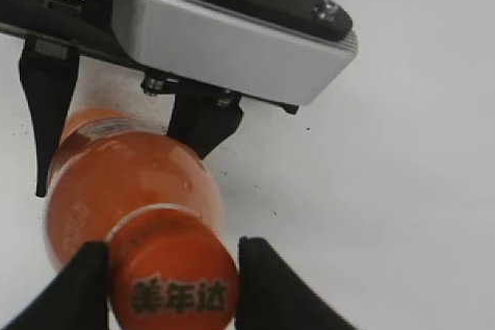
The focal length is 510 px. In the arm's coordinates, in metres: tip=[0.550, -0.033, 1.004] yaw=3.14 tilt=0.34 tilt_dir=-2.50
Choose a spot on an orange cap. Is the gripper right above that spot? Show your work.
Orange cap: at (174, 274)
Going straight down, the gripper lands at: (175, 281)
Offset right in the picture ≈ -0.003 m
Offset up in the picture ≈ 0.007 m
Picture right, in the arm's axes = (cos(yaw), sin(yaw)) = (cos(3.14), sin(3.14)) = (-1.000, 0.002)
Picture up, in the arm's axes = (-sin(yaw), cos(yaw)) = (-0.002, -1.000)
Move = offset right × picture right + offset up × picture up = -0.003 × (-1.000, 0.002) + 0.007 × (-0.002, -1.000) = (0.003, -0.007) m
Target = tip + move = (0.550, -0.033) + (0.003, -0.007) = (0.553, -0.040) m
Length of the move = √(0.003² + (-0.007)²) = 0.008 m
Lined up (within 0.02 m)? 0.008 < 0.02, so yes
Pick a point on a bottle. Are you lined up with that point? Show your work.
Bottle: at (128, 187)
Going straight down, the gripper lands at: (175, 281)
Offset right in the picture ≈ -0.005 m
Offset up in the picture ≈ 0.017 m
Picture right, in the arm's axes = (cos(yaw), sin(yaw)) = (cos(3.14), sin(3.14)) = (-1.000, 0.002)
Picture up, in the arm's axes = (-sin(yaw), cos(yaw)) = (-0.002, -1.000)
Move = offset right × picture right + offset up × picture up = -0.005 × (-1.000, 0.002) + 0.017 × (-0.002, -1.000) = (0.005, -0.017) m
Target = tip + move = (0.550, -0.033) + (0.005, -0.017) = (0.555, -0.050) m
Length of the move = √(0.005² + (-0.017)²) = 0.018 m
Lined up (within 0.02 m)? 0.018 < 0.02, so yes
